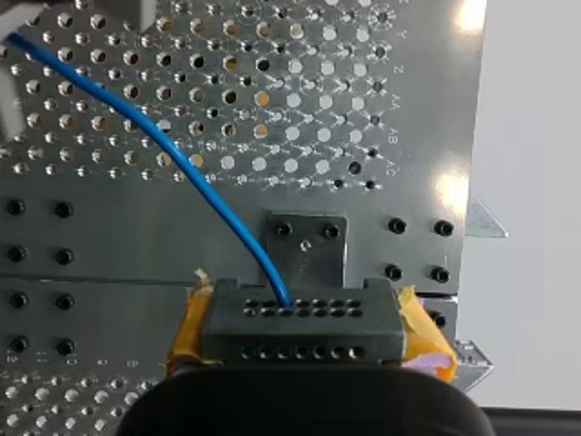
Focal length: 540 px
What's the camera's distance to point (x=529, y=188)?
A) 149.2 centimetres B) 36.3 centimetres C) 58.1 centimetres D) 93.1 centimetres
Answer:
B
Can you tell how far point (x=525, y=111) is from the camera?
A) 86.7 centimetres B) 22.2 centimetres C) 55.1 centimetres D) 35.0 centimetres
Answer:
D
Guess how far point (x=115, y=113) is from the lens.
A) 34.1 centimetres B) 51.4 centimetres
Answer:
A
